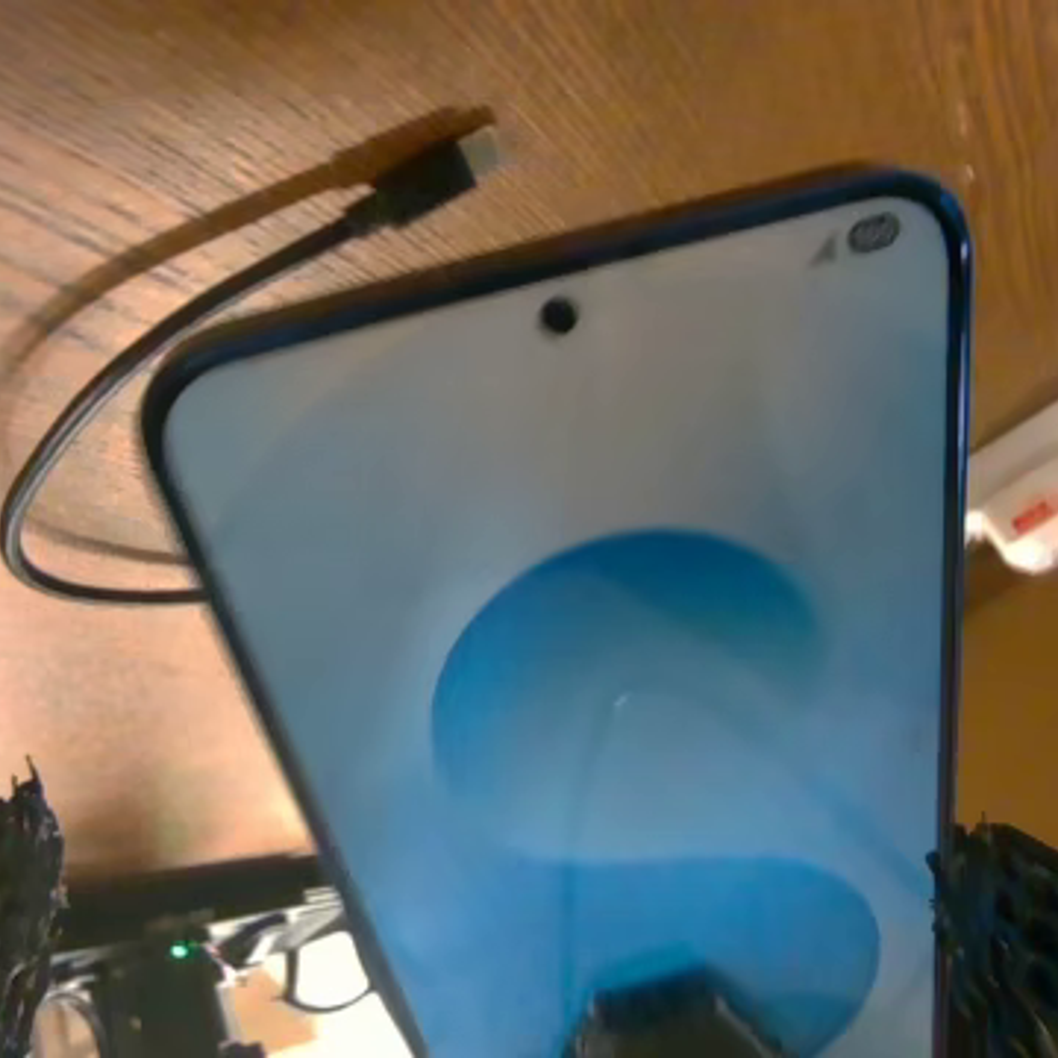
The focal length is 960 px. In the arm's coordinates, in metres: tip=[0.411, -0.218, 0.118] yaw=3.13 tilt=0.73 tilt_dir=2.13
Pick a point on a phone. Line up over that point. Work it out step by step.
Phone: pixel (559, 471)
Spot straight below the gripper: (465, 770)
Error right in the image ≈ 0.018 m
Error up in the image ≈ 0.027 m
Image right, in the arm's axes = (cos(yaw), sin(yaw)) = (cos(3.13), sin(3.13)) = (-1.000, 0.012)
Image up, in the arm's axes = (-sin(yaw), cos(yaw)) = (-0.012, -1.000)
Move = error right * image right + error up * image up = 0.018 * (-1.000, 0.012) + 0.027 * (-0.012, -1.000) = (-0.018, -0.027) m
Target = tip + move = (0.411, -0.218) + (-0.018, -0.027) = (0.393, -0.245) m
Distance to move = sqrt((-0.018)^2 + (-0.027)^2) = 0.032 m
Already lined up (within 0.02 m)? 0.032 >= 0.02, so no
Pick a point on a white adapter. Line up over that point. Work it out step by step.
White adapter: pixel (1035, 498)
Spot straight below the gripper: (465, 770)
Error right in the image ≈ 0.310 m
Error up in the image ≈ -0.274 m (measured parallel to the ground, though from here the point appears above the landing spot)
Image right, in the arm's axes = (cos(yaw), sin(yaw)) = (cos(3.13), sin(3.13)) = (-1.000, 0.012)
Image up, in the arm's axes = (-sin(yaw), cos(yaw)) = (-0.012, -1.000)
Move = error right * image right + error up * image up = 0.310 * (-1.000, 0.012) + (-0.274) * (-0.012, -1.000) = (-0.307, 0.278) m
Target = tip + move = (0.411, -0.218) + (-0.307, 0.278) = (0.104, 0.060) m
Distance to move = sqrt((-0.307)^2 + 0.278^2) = 0.414 m
Already lined up (within 0.02 m)? 0.414 >= 0.02, so no
